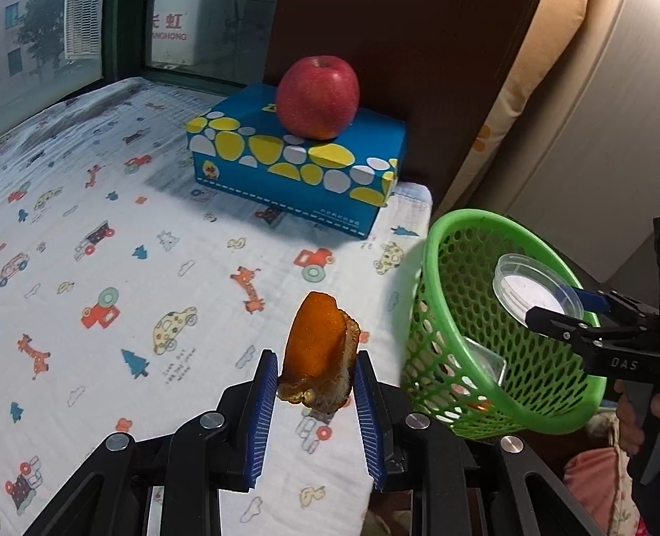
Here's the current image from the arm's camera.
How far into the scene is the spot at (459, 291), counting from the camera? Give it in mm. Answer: 443 mm.
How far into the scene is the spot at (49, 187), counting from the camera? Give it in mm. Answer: 299 mm.
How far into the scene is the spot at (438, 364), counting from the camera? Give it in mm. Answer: 247 mm.
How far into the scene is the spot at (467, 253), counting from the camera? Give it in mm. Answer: 389 mm.
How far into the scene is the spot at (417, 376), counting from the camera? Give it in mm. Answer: 275 mm.
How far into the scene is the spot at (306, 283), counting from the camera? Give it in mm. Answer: 291 mm.
